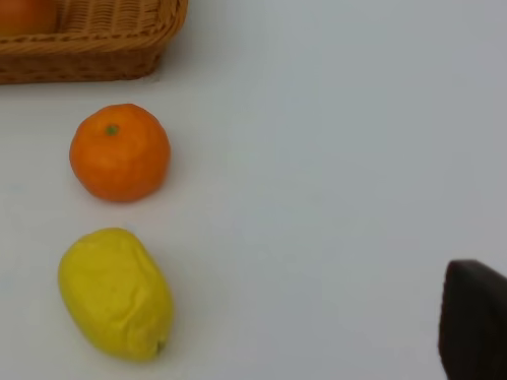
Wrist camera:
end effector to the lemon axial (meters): 0.189
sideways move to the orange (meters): left 0.051
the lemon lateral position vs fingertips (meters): left 0.045
